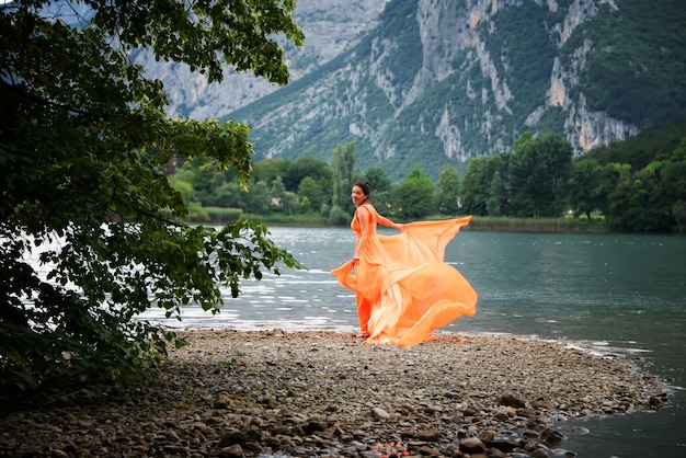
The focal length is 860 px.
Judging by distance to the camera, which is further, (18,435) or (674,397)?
(674,397)

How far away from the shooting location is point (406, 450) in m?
9.03

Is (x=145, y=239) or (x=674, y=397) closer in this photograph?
(x=145, y=239)

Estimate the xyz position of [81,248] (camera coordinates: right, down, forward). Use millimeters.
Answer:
(-3280, 241, 10750)

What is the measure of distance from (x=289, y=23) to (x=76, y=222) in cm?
355

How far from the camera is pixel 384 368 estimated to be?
12.9 meters

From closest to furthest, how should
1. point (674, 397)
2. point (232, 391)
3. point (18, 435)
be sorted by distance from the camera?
point (18, 435)
point (232, 391)
point (674, 397)

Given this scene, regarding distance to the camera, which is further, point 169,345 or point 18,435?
point 169,345

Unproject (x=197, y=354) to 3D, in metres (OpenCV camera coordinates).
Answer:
(-2.29, 1.98, 13.52)

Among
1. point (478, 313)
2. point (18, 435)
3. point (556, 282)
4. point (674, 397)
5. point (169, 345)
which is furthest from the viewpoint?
point (556, 282)

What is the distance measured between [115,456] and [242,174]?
442 cm

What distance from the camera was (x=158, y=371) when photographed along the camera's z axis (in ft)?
36.0

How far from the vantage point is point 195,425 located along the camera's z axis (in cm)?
907

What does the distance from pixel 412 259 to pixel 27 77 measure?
30.4 feet

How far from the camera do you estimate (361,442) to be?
9.25m

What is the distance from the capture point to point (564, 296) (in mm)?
32688

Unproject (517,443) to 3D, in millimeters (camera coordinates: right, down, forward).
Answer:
(1943, 2382, 9523)

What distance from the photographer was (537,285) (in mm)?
38281

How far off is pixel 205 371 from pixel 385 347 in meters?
4.41

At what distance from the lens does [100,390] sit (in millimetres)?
10203

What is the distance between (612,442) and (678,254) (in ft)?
212

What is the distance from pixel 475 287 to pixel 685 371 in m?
21.7

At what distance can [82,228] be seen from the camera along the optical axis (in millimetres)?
9836
